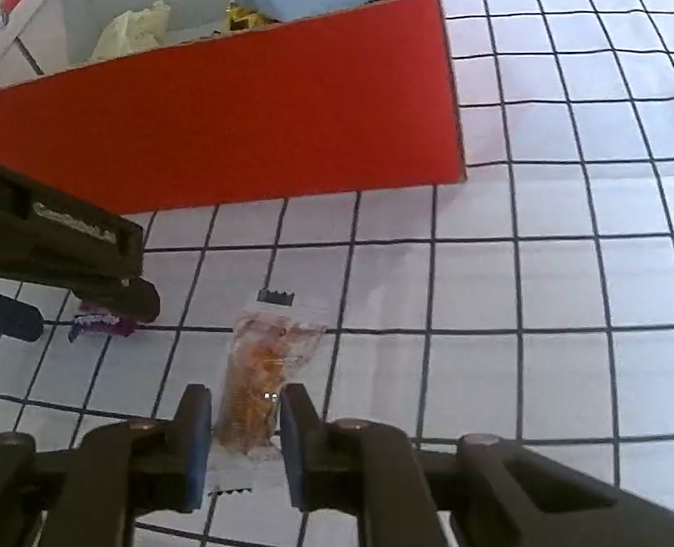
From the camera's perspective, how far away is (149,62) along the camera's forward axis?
0.229m

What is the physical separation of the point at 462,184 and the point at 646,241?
95mm

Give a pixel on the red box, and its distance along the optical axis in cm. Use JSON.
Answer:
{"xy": [219, 112], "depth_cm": 25.5}

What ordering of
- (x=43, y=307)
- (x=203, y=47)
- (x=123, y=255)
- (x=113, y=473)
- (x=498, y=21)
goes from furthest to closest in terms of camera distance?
(x=498, y=21) → (x=43, y=307) → (x=203, y=47) → (x=123, y=255) → (x=113, y=473)

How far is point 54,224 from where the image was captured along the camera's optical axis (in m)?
0.170

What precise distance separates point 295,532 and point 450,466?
139 mm

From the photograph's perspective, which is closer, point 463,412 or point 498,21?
point 463,412

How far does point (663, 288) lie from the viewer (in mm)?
233

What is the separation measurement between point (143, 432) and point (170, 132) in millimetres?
204

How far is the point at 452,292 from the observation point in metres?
0.256

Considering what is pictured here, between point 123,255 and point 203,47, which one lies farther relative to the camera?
point 203,47

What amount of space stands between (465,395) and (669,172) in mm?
158

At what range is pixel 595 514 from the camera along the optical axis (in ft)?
0.222

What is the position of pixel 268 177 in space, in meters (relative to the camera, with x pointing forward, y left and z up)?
(0.294, 0.034, 0.048)

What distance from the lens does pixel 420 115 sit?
0.830 ft

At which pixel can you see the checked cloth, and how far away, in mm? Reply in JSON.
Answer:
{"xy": [619, 234], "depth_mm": 254}

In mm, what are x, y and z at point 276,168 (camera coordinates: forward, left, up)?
(289, 29, 51)

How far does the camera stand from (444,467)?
9.0 centimetres

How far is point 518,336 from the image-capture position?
238 millimetres
